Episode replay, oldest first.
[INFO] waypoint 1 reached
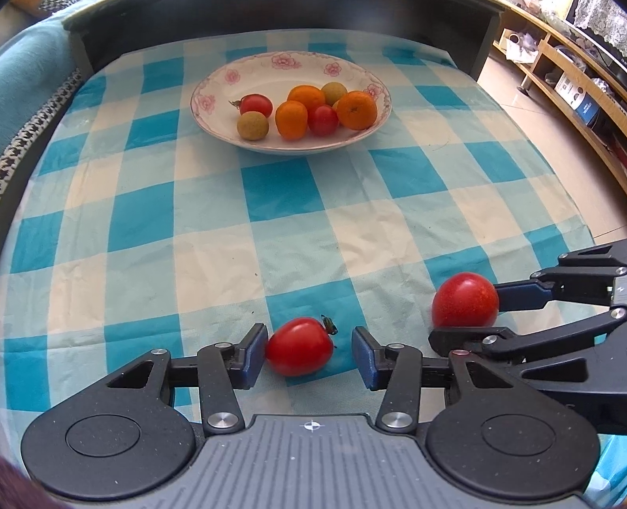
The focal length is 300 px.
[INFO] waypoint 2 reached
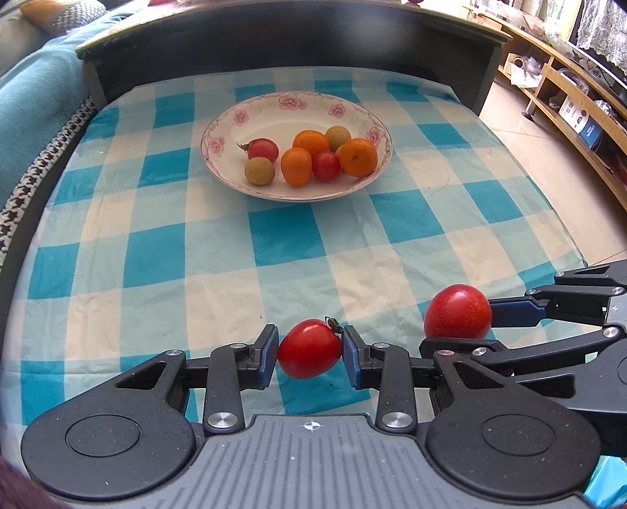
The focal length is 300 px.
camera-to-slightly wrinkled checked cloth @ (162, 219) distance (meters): 0.238
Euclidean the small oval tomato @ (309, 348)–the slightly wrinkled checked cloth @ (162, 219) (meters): 0.183
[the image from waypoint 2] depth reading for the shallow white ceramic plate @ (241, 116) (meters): 0.295
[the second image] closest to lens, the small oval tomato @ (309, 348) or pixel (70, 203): small oval tomato @ (309, 348)
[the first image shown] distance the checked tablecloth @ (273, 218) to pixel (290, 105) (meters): 0.096
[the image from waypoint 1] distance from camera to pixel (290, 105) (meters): 0.215
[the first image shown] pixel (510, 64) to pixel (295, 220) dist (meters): 1.686
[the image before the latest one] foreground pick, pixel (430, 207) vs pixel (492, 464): pixel (492, 464)
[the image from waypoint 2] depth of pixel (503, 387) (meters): 0.065
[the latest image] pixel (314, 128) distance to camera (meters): 0.309
